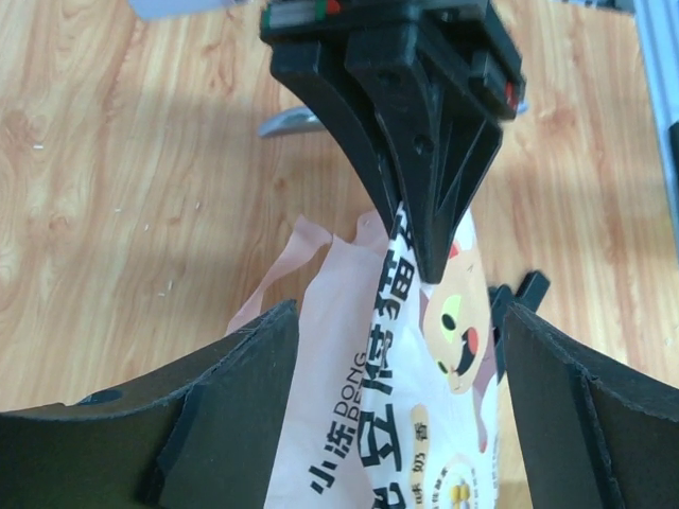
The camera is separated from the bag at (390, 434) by 7.2 in.
